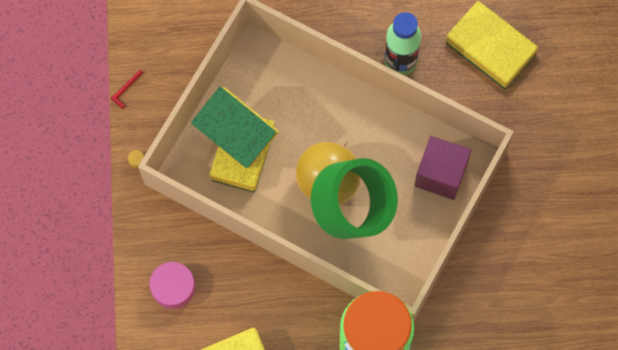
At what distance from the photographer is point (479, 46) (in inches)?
77.66

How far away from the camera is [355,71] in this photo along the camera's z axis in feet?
6.45

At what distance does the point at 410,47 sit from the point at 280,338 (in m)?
0.39

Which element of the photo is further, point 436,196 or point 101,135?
point 101,135

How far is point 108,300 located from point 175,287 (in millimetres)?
975

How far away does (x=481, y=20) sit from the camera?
198.3 cm

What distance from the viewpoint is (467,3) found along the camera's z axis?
79.46 inches

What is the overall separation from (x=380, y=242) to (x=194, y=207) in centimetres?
23.6

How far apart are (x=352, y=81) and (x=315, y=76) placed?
0.05 m

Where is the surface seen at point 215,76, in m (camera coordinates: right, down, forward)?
(-0.121, -0.126, 1.989)

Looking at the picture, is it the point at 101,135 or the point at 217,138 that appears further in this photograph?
the point at 101,135

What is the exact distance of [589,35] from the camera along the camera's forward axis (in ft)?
6.57

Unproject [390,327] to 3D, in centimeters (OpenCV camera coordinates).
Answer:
(9.2, 17.2, 174.4)

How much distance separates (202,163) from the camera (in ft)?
6.42

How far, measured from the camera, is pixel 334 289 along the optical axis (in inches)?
75.14

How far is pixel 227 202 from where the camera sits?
1940 millimetres

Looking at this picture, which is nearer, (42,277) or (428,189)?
(428,189)
